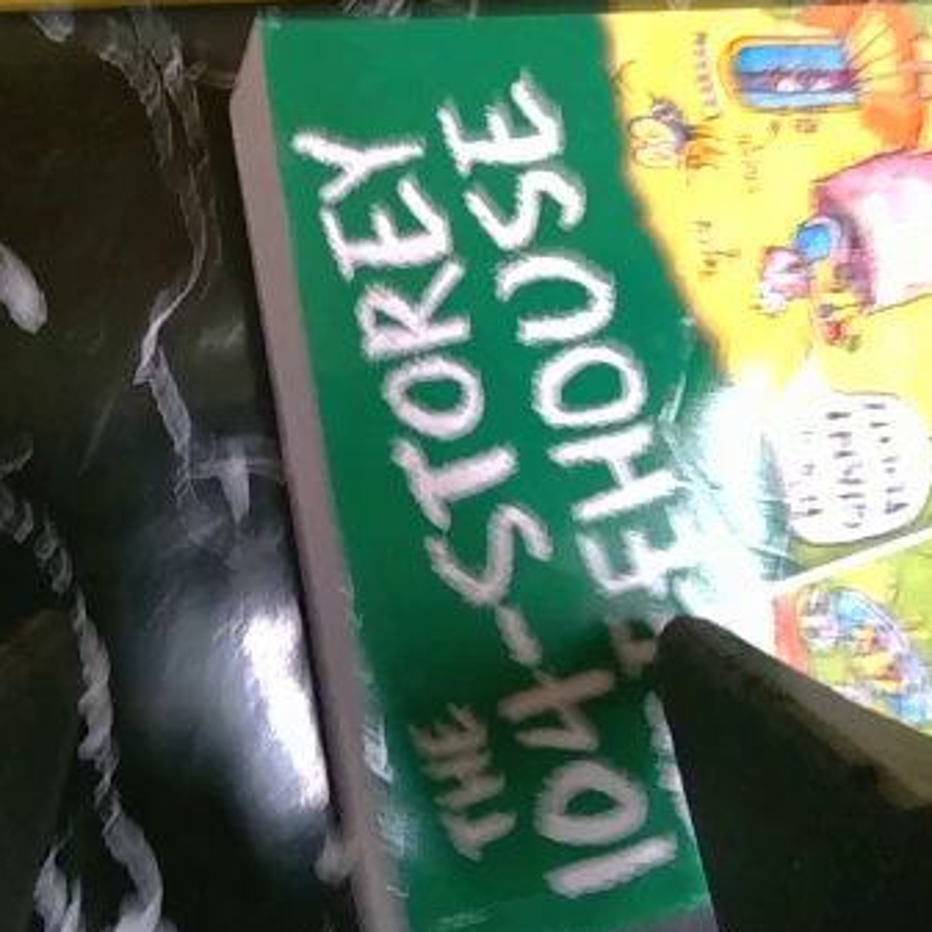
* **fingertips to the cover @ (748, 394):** 6.6 cm
